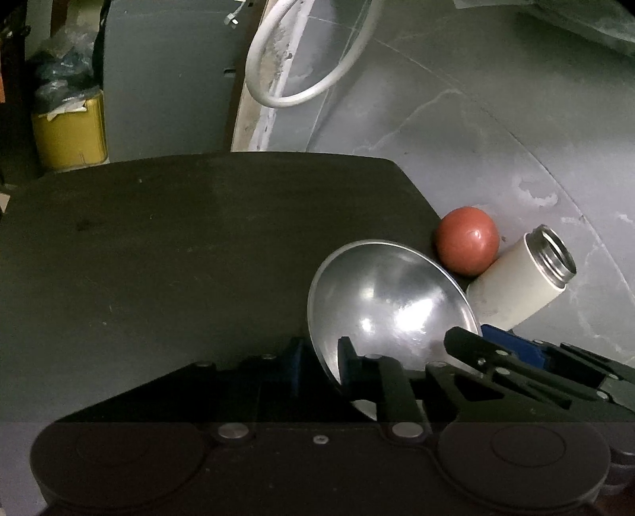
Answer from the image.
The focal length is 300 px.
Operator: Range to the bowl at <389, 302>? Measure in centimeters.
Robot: I'd estimate 19.4 cm.
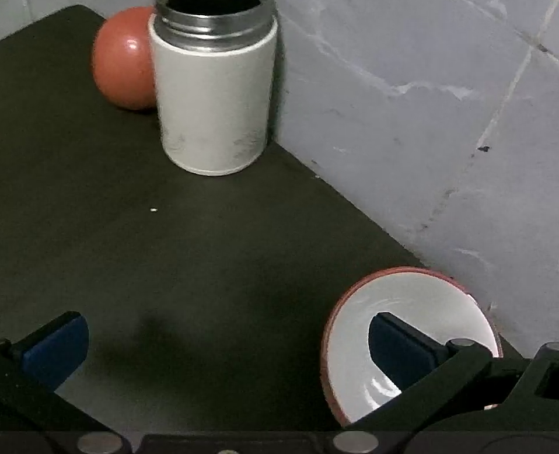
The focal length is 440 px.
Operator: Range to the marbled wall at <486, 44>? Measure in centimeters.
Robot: I'd estimate 14.3 cm.
